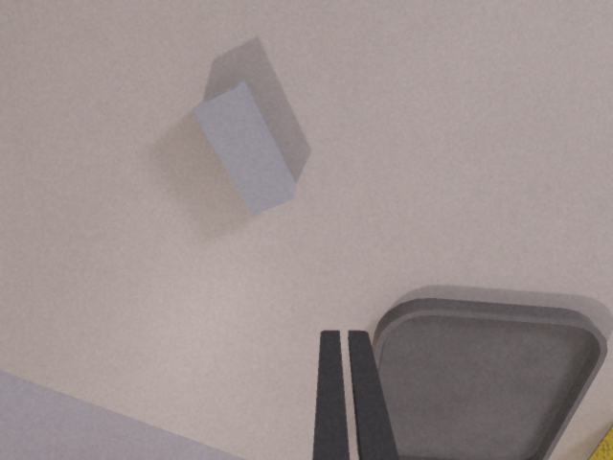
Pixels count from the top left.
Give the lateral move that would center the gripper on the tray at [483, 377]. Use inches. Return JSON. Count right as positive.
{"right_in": 4.1}

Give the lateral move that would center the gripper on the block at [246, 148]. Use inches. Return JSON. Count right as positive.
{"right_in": -1.6}

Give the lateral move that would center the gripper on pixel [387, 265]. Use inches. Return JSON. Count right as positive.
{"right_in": 1.3}

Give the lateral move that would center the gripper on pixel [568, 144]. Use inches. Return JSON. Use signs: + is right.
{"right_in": 4.5}

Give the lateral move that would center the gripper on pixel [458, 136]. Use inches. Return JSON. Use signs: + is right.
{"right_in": 2.4}

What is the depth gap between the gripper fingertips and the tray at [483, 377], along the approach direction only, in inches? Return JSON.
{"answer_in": 3.6}

